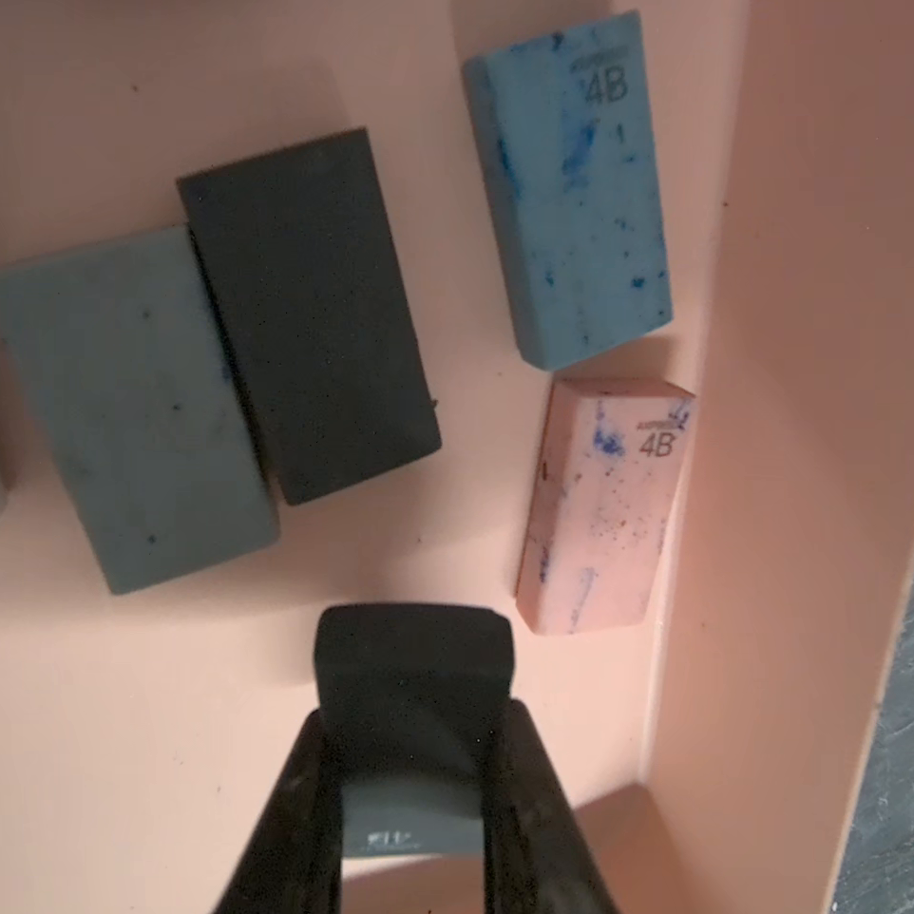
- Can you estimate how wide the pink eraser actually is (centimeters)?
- around 2.5 centimeters
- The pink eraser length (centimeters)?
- around 4.5 centimeters
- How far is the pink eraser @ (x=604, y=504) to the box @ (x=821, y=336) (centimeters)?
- around 4.0 centimeters
